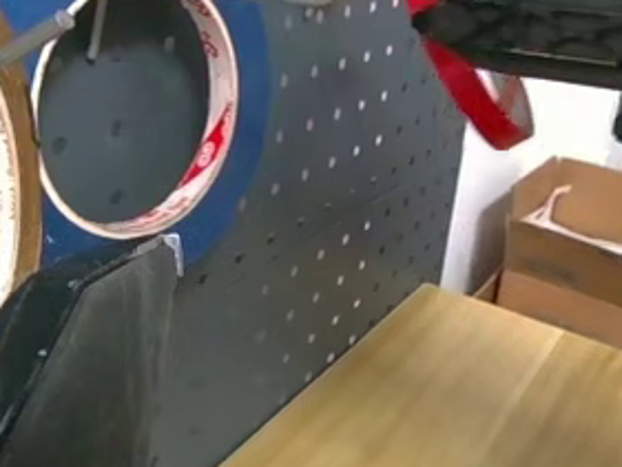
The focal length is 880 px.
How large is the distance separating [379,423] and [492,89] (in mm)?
222

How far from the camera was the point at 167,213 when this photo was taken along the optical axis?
27.2 centimetres

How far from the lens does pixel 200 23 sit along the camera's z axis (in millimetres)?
270

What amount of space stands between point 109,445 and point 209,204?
201 millimetres

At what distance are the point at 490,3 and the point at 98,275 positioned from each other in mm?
193

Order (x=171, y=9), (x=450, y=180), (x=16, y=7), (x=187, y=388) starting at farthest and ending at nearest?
(x=450, y=180) > (x=187, y=388) > (x=171, y=9) > (x=16, y=7)

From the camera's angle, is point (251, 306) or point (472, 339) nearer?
point (251, 306)

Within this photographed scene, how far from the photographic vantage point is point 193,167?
285 mm

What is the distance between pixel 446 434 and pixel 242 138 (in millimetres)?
220

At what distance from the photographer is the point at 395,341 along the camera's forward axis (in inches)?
20.24

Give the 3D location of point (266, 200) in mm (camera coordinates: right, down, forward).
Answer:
(-18, -14, 372)

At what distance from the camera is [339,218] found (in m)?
0.44

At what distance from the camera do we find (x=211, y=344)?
1.215ft

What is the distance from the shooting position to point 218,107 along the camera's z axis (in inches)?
11.21

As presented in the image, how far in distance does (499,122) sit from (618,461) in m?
0.23

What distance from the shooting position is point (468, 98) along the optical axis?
0.907ft

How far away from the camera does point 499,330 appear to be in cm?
53.7

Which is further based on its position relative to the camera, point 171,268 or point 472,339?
point 472,339

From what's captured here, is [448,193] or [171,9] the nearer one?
[171,9]

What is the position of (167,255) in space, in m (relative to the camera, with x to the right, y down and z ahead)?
(-0.017, 0.003, 0.110)

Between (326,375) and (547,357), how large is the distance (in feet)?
0.45

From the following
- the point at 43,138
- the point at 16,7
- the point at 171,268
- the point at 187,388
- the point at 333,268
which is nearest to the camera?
the point at 171,268

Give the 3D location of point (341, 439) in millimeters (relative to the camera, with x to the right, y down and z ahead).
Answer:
(16, 100, 430)
